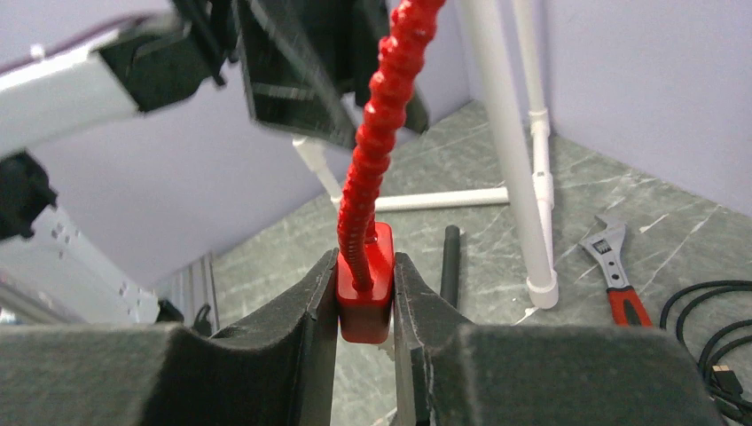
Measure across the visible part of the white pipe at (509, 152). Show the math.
Real size ≈ 2.5 cm
Endpoints: (498, 155), (527, 149)
Size in pixels = sqrt((527 - 498)^2 + (155 - 149)^2) = 30 px
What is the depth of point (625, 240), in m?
0.513
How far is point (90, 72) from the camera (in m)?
0.290
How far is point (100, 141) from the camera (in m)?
0.658
